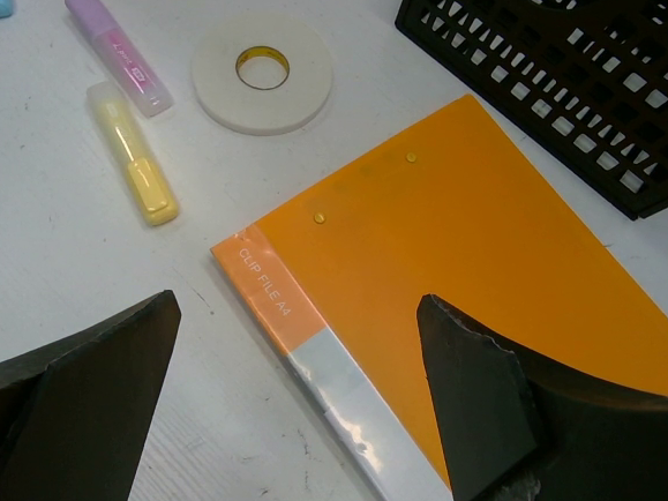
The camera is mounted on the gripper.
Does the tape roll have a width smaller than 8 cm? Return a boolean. false
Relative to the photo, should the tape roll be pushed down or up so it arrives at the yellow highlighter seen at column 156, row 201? down
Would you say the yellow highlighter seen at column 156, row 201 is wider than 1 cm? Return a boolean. true
